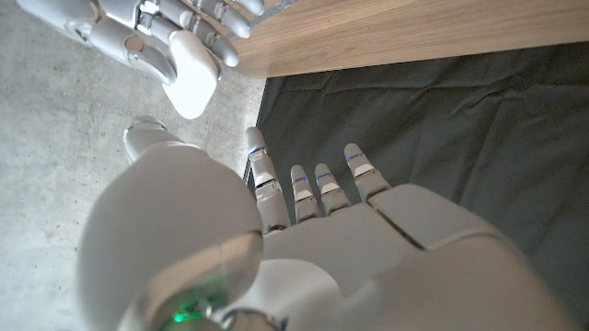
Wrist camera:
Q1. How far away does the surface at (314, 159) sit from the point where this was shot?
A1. about 637 millimeters

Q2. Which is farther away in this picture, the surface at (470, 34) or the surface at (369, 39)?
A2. the surface at (369, 39)

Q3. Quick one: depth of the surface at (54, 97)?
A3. about 540 millimeters

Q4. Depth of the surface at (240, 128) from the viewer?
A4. about 882 millimeters

